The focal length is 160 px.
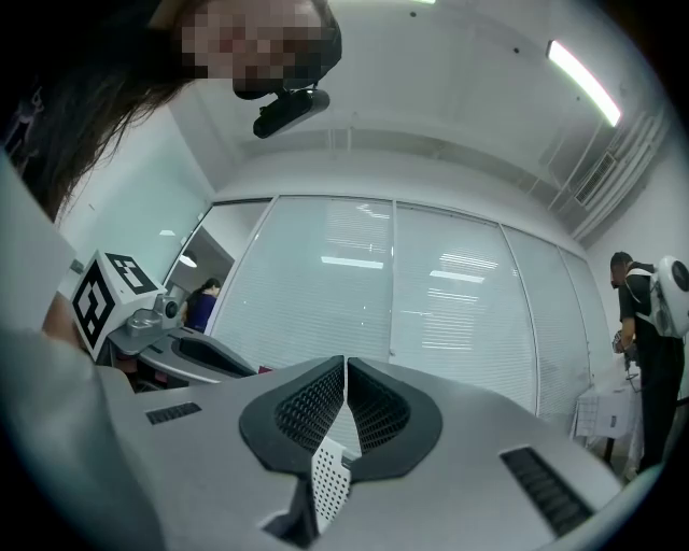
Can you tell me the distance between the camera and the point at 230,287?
3.184 ft

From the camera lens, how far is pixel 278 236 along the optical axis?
117.3cm

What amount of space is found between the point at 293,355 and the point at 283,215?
3.574 feet

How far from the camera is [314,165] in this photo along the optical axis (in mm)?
1704

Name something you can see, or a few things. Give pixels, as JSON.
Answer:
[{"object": "perforated wall", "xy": [329, 478]}]

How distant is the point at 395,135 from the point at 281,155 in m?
1.586

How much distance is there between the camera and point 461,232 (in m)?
1.158

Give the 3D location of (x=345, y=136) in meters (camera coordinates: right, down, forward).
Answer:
(-0.006, -1.674, 1.607)

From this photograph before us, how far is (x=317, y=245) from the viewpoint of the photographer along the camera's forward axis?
1107mm

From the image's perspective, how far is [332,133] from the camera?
1.496 metres

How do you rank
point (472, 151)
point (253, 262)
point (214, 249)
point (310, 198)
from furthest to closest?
point (214, 249), point (472, 151), point (310, 198), point (253, 262)

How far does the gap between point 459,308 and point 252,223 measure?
2701 millimetres

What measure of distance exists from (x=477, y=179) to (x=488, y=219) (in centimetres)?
92.8

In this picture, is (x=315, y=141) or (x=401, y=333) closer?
(x=401, y=333)

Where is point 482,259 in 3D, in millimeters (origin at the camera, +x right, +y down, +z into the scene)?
(1047, -118, 1026)

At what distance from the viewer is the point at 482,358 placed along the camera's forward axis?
27.33 inches

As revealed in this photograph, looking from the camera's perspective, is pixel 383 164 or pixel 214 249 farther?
pixel 214 249

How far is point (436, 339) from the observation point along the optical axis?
2.541 ft
